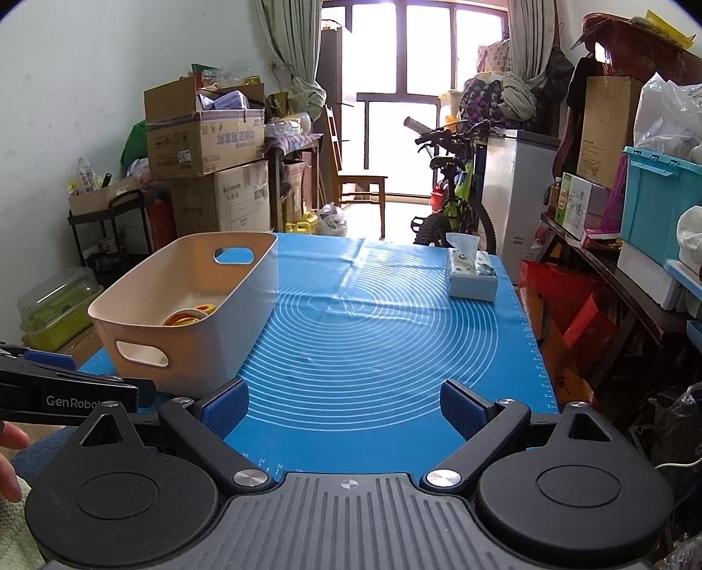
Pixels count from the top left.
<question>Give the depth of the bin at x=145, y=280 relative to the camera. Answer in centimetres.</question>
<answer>44.3 cm.</answer>
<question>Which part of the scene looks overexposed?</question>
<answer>The windows at the back.</answer>
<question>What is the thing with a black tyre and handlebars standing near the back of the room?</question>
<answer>It's a bicycle.</answer>
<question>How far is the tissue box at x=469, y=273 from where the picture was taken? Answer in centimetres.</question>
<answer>56.4 cm.</answer>
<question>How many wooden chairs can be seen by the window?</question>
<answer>There is one wooden chair.</answer>
